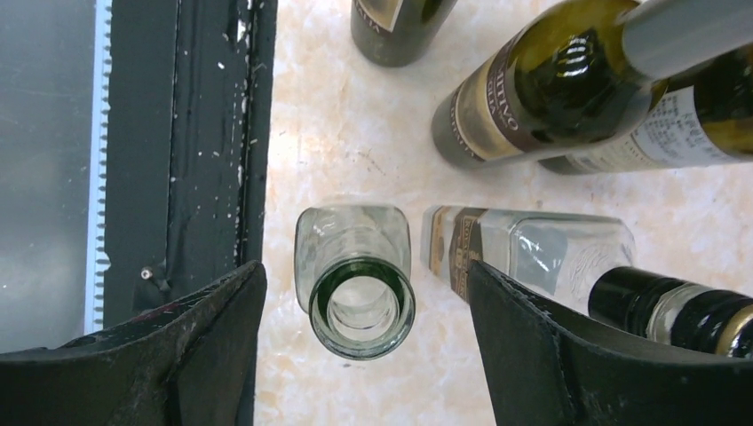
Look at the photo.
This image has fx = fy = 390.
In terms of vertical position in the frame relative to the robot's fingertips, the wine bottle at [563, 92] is further up.
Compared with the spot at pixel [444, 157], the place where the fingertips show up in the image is lower.
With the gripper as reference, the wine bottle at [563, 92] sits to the right.
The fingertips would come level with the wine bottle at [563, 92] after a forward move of 2.8 inches.
